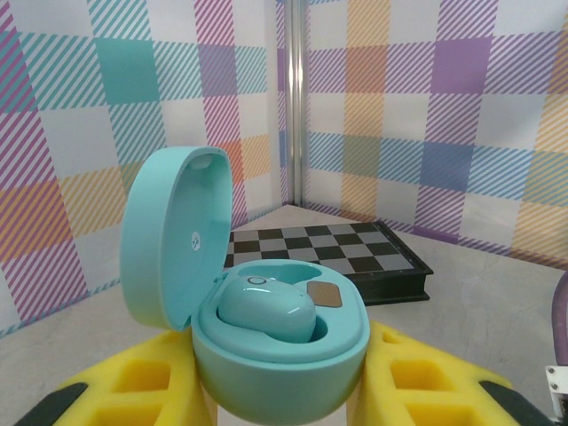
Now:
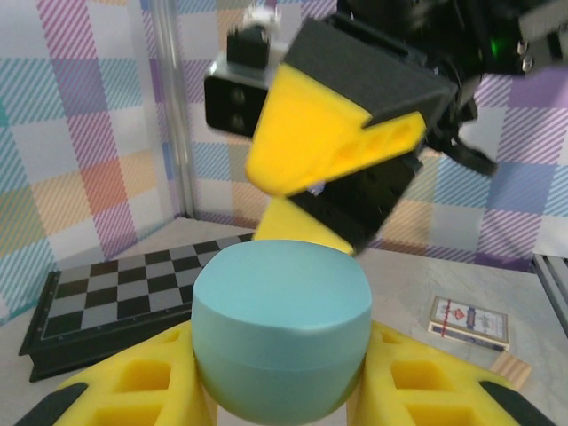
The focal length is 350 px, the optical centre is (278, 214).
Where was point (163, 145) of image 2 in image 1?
[280, 133]
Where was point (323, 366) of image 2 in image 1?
moved
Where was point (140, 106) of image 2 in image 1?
[264, 92]
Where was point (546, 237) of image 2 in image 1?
out of view
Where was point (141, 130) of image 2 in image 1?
[263, 116]
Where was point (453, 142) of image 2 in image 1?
moved
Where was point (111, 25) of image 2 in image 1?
[248, 15]
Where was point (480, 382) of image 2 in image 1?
on the gripper
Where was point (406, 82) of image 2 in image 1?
moved
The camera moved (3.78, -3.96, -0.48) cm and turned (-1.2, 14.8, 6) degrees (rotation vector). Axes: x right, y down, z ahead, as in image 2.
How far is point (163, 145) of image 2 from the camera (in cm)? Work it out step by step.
In image 1: (280, 133)
Lens distortion: small
With the camera's turn undone = (280, 133) rotated by (1.2, -14.8, -6) degrees = (178, 127)
Disparity in y = 127 - 145 = -18 px
Pixels from centre = 127 - 214 = -87 px
Depth = (focal length * move down - pixels from centre * move ahead) / disparity = (350 * (-3.96) - (-87) * (-0.48)) / (-18) = (-1386 - 41.76) / (-18) = -1427.76 / (-18) = 79.3 cm
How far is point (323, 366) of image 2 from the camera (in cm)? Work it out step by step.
In image 1: it moved, so can't triangulate
Estimated depth: about 6.1 cm
